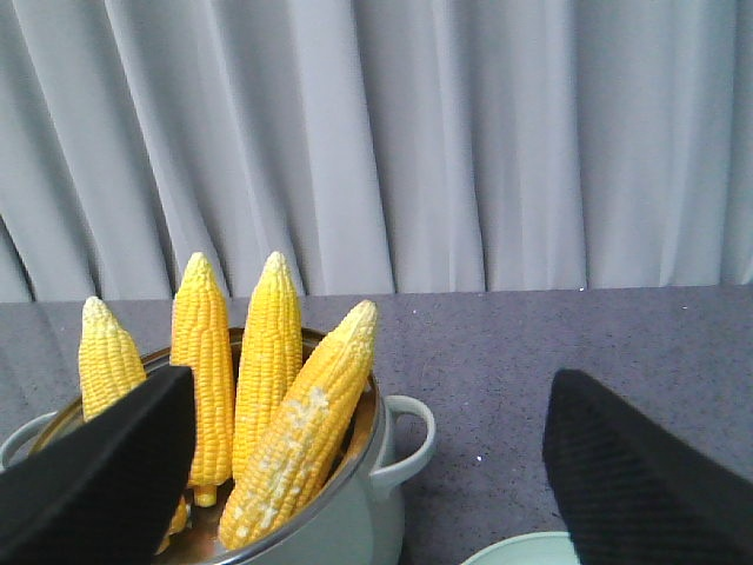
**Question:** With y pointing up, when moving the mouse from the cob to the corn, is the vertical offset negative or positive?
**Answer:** Negative.

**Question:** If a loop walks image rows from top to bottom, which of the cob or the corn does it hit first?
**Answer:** The cob.

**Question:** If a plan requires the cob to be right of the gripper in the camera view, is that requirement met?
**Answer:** No.

